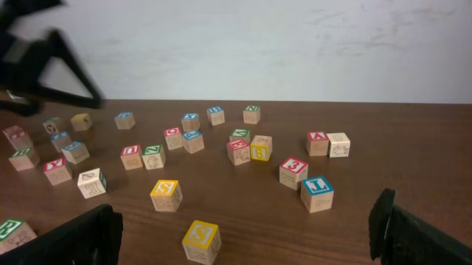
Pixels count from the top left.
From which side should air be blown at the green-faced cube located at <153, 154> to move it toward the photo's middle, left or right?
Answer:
left
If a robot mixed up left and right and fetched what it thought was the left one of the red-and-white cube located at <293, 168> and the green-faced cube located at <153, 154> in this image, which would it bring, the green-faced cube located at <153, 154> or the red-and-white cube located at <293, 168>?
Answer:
the red-and-white cube
